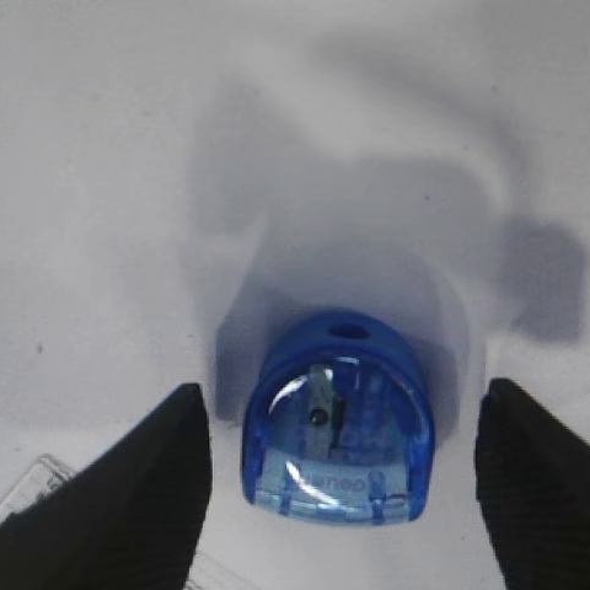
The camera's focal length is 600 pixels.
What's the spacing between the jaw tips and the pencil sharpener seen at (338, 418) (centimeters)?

Roughly 0.8 centimeters.

